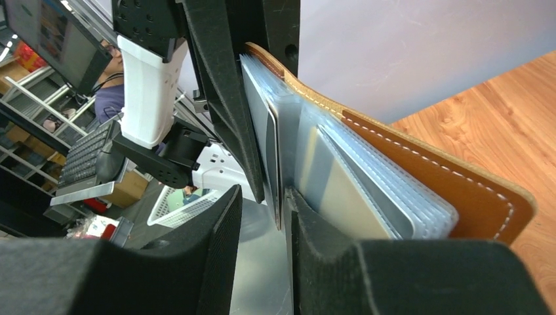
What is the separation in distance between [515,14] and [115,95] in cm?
126.0

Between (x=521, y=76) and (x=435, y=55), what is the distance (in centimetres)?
15.7

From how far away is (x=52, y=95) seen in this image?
3643 millimetres

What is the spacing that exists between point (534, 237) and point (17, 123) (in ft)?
15.842

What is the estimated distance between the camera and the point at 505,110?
51.0 cm

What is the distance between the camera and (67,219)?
3839mm

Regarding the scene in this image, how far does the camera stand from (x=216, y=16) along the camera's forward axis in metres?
0.143

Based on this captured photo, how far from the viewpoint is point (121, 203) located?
3913mm

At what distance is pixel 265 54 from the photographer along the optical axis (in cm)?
14.3

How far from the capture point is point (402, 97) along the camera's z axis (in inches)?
25.77

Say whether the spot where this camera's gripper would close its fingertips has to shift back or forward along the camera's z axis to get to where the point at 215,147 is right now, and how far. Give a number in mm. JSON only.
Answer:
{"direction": "forward", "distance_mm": 303}

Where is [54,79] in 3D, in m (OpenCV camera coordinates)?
(-2.978, -1.024, 3.757)

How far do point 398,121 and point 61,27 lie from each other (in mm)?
698

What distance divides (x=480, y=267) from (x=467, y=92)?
69.2cm

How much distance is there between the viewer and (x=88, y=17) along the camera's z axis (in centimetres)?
56.4

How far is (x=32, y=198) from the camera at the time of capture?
3.690 meters

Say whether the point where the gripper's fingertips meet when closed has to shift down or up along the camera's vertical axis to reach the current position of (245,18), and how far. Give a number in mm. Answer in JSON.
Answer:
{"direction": "up", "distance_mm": 96}

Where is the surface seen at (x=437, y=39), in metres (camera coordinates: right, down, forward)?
(0.329, -0.236, 0.566)

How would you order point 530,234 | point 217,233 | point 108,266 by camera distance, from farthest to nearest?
1. point 530,234
2. point 217,233
3. point 108,266

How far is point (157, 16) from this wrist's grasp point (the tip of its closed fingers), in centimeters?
19.0

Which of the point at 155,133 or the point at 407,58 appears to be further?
the point at 407,58

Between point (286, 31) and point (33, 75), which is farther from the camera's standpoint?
point (33, 75)

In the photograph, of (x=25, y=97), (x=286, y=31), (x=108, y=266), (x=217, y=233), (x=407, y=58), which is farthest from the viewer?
(x=25, y=97)

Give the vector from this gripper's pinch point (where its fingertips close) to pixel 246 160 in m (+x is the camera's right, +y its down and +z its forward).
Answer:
(-0.011, -0.017, 0.014)

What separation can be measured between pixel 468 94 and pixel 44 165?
4.933 meters

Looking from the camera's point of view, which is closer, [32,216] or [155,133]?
[155,133]

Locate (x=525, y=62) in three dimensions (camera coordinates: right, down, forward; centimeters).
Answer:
(51.5, -19.3, 57.6)
